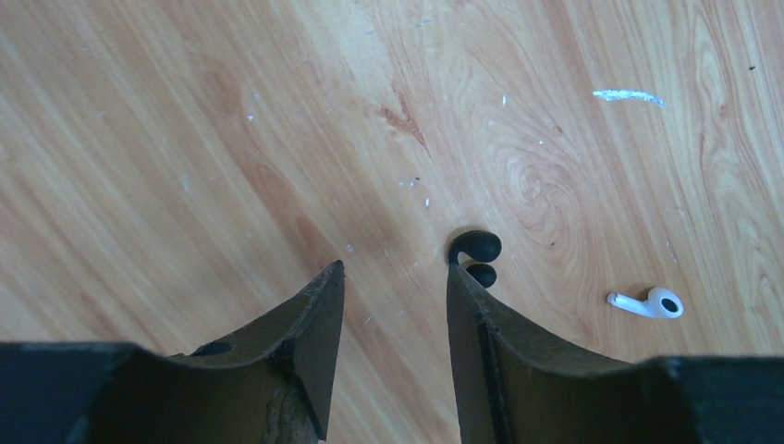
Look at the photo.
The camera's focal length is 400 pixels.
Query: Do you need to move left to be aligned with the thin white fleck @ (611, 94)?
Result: No.
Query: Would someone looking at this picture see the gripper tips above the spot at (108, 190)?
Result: No.
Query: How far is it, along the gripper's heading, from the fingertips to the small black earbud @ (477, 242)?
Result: Roughly 2.6 centimetres.
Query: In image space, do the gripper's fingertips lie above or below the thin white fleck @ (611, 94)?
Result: Below.
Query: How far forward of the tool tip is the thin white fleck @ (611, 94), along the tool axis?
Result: Roughly 7.3 centimetres.
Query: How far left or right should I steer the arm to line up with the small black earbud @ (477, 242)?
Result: Right: 3.6 centimetres.
